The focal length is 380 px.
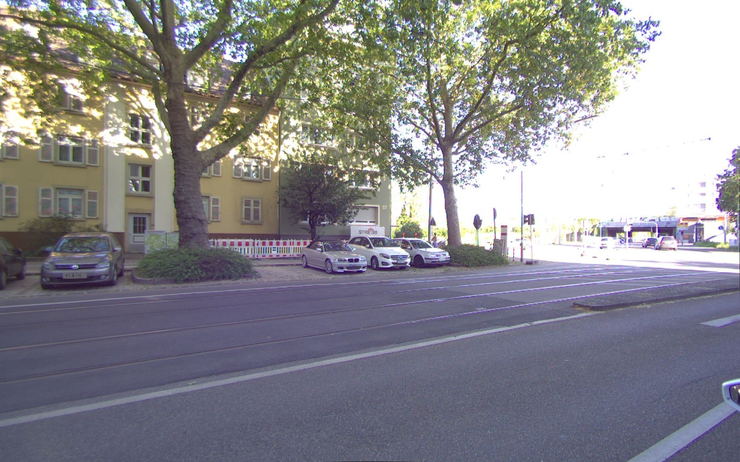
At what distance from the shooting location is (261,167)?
27378mm

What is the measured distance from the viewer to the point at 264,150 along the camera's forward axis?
2756 centimetres

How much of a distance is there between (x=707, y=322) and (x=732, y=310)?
5.84 ft

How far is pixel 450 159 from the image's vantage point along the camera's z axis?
26639mm

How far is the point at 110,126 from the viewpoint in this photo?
22.4 metres

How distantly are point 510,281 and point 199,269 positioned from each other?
33.5 feet

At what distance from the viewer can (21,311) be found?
6.82 m

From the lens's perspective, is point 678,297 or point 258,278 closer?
point 678,297

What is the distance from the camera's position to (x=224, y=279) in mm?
12909

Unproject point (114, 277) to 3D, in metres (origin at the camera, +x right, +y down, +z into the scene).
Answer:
(-8.75, 1.43, 12.87)

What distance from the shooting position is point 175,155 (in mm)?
13948

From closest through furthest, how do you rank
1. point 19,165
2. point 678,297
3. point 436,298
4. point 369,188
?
point 436,298 < point 678,297 < point 19,165 < point 369,188

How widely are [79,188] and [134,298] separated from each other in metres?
18.4

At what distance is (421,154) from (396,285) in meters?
11.8

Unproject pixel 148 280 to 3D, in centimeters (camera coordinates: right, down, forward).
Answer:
(-713, 142, 1207)

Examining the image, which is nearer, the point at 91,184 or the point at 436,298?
the point at 436,298

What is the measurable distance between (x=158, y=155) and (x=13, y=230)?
26.7 ft

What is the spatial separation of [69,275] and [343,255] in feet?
29.2

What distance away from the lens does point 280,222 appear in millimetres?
27722

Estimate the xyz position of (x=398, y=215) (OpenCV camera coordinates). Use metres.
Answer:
(4.62, -3.18, 68.53)

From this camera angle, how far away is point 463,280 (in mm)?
11960

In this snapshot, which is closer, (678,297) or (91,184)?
(678,297)

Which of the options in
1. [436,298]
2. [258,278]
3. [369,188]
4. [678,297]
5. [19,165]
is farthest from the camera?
[369,188]
